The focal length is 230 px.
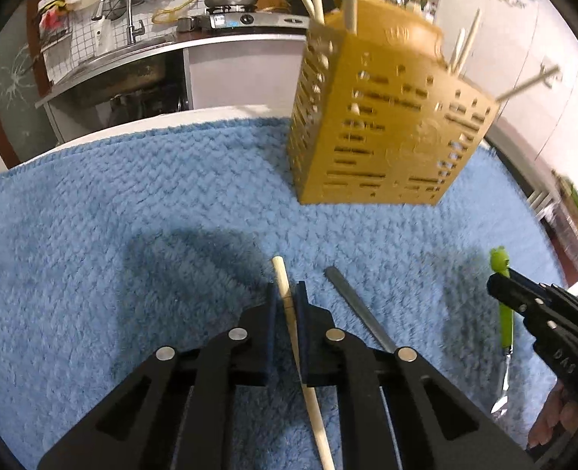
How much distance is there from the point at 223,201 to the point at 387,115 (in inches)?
5.17

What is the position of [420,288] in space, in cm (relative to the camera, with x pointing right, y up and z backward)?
(9.9, -4.1, -15.3)

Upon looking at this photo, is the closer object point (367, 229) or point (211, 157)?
point (367, 229)

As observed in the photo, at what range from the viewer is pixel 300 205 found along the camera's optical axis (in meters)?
0.181

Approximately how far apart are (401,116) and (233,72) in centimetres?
93.8

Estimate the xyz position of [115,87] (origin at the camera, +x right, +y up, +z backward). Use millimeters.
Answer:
(-669, 567, -573)

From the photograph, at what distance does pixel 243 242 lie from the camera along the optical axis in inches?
6.10

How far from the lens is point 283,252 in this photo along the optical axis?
0.155 meters

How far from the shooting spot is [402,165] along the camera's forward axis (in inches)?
6.23

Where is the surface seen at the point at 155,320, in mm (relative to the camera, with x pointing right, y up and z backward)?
(-80, -52, -117)

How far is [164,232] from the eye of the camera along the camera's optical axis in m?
0.149

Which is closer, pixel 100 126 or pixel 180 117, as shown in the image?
pixel 180 117

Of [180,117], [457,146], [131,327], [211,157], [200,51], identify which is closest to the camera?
[131,327]

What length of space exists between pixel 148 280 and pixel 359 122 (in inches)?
6.47

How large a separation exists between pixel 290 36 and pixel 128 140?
0.864 metres

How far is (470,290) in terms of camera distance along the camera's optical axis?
158 millimetres

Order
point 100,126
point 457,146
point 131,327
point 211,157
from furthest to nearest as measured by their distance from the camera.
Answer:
point 100,126
point 211,157
point 457,146
point 131,327

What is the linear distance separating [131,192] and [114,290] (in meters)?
0.087

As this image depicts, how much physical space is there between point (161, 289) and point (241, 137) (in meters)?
0.165

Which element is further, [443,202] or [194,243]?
[443,202]

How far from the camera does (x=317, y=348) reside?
0.073m

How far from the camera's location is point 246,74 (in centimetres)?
81.5

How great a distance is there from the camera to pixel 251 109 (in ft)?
0.837
